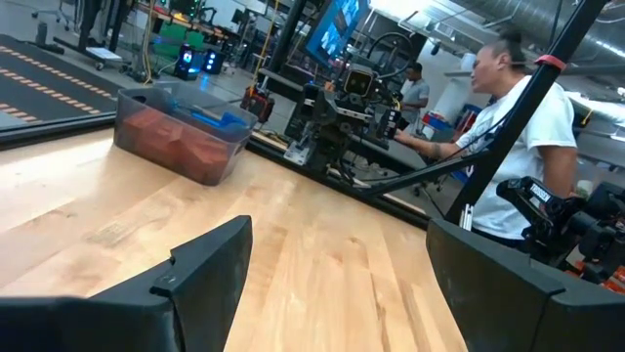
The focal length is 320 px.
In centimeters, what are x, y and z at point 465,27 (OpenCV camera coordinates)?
(227.8, -229.8, 475.7)

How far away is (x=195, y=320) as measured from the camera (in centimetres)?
6.9

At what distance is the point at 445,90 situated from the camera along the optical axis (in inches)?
197.07

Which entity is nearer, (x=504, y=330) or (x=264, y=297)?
(x=504, y=330)

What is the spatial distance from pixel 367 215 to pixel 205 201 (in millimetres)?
370

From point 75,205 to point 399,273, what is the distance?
0.46 metres

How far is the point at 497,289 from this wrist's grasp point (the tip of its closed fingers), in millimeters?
49

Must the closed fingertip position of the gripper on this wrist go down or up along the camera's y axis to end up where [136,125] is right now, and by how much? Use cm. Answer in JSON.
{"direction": "up", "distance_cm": 10.2}

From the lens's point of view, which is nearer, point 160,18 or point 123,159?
point 123,159

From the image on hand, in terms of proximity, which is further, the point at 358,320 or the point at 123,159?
the point at 123,159

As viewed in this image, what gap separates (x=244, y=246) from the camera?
9.7cm

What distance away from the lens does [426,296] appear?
491 millimetres

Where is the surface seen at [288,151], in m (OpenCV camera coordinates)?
(-0.066, -0.071, 0.791)

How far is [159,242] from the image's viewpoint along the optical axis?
1.134 feet

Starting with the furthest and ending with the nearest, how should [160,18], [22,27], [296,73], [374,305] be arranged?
[160,18]
[22,27]
[296,73]
[374,305]

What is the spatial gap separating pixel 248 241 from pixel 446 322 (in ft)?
1.46

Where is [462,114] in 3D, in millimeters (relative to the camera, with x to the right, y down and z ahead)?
(2322, -1019, 4966)

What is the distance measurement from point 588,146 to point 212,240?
5.98 m

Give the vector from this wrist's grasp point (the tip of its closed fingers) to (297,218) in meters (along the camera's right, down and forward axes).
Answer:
(-0.040, 0.047, 0.431)

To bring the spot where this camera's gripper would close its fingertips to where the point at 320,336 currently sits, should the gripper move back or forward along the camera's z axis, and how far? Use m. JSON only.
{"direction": "forward", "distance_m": 0.213}

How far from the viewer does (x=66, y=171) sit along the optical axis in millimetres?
385

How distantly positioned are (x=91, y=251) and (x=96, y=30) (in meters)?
4.56

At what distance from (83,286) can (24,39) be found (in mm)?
4458

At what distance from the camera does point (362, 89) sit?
59.4cm

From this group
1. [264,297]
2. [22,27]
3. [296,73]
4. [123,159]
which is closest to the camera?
[264,297]

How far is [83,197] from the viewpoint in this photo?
1.173ft

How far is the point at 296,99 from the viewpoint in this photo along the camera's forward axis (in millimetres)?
1279
